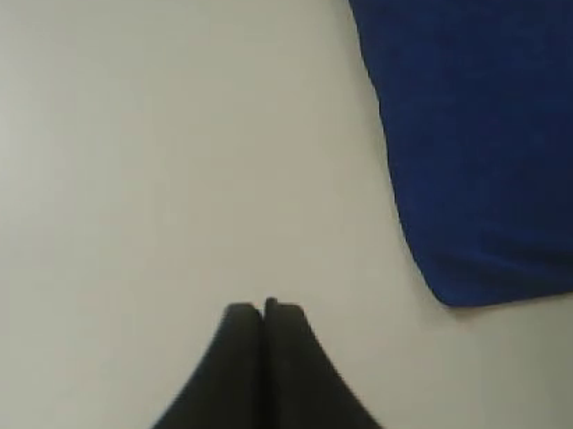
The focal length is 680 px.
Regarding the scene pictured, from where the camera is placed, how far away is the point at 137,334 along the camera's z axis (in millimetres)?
419

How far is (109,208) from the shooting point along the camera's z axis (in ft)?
1.48

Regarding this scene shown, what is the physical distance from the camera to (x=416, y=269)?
1.436ft

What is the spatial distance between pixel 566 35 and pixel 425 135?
130 mm

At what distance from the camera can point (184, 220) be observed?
1.472 feet

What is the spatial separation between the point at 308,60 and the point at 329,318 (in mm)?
193

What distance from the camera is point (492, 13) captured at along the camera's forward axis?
50.0 centimetres

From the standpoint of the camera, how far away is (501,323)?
42.5 cm

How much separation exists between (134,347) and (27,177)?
142 mm

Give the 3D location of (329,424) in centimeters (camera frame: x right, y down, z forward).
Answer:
(0.5, 2.4, 8.1)

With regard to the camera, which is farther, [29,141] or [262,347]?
[29,141]

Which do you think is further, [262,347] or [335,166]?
[335,166]

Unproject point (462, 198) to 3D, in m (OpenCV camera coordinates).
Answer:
(0.111, -0.011, 0.442)

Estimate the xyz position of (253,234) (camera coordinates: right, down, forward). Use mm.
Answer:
(-22, 13, 445)

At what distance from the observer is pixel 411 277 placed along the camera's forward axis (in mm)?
436

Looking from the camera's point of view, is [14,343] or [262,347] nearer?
[262,347]

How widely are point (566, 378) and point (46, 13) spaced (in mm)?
439

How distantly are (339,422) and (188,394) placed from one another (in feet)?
0.06

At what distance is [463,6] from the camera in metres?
0.50

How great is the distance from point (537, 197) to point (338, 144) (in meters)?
0.13

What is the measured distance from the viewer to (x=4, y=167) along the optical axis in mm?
463
